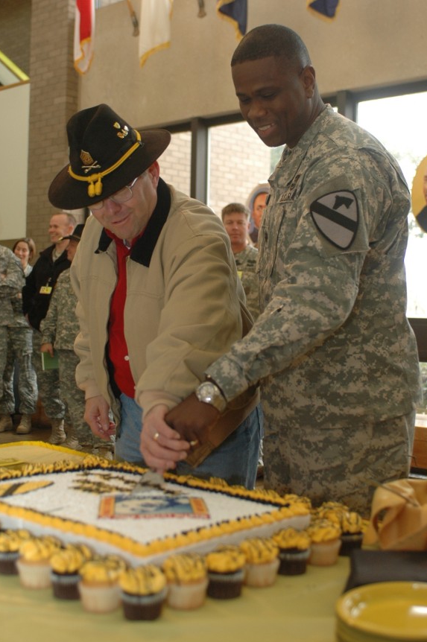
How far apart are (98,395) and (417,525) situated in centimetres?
109

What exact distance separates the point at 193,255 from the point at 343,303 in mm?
422

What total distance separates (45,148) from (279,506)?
28.0 ft

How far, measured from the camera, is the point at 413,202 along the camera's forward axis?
6.10 meters

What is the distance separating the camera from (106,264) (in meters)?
1.96

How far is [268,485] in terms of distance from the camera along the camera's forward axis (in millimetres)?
1846

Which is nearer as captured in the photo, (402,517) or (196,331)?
(402,517)

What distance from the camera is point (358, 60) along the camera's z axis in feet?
20.5

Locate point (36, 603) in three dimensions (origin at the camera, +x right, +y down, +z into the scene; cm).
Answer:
(-25, 40, 107)

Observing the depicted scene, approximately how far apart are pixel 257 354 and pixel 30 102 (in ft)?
29.2

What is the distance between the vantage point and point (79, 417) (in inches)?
219

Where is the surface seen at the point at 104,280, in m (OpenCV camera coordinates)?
(-0.28, -0.10, 1.95)

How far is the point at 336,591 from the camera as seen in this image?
113cm

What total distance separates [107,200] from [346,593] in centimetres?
108

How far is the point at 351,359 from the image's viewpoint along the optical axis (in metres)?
1.65

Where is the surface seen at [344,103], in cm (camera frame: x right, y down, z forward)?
(110, -183, 639)

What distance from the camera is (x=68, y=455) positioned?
211cm

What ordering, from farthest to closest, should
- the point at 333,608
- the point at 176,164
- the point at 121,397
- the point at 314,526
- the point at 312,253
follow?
1. the point at 176,164
2. the point at 121,397
3. the point at 312,253
4. the point at 314,526
5. the point at 333,608

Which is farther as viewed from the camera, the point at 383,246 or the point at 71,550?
the point at 383,246

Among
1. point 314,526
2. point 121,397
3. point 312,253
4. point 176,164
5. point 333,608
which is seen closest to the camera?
point 333,608

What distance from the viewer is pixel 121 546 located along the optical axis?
3.56 feet

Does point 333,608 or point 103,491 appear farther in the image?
point 103,491

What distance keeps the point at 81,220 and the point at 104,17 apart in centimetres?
233
